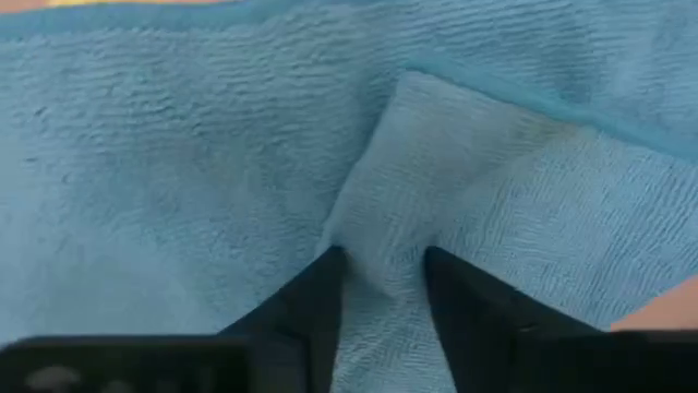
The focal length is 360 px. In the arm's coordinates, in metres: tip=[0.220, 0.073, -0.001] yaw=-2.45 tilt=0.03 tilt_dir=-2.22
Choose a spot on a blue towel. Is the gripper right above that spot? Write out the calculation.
Blue towel: pixel (382, 207)
Spot straight below the gripper: (383, 258)
Error right in the picture ≈ -0.001 m
Error up in the picture ≈ 0.016 m
Picture right, in the arm's axes = (cos(yaw), sin(yaw)) = (cos(-2.45), sin(-2.45)) = (-0.770, -0.638)
Picture up, in the arm's axes = (-sin(yaw), cos(yaw)) = (0.638, -0.770)
Move = error right · picture right + error up · picture up = -0.001 · (-0.770, -0.638) + 0.016 · (0.638, -0.770) = (0.011, -0.012) m
Goal = tip + move = (0.220, 0.073) + (0.011, -0.012) = (0.231, 0.061) m
Distance to move = √(0.011² + (-0.012)²) = 0.016 m
Lined up (within 0.02 m)? 0.016 < 0.02, so yes
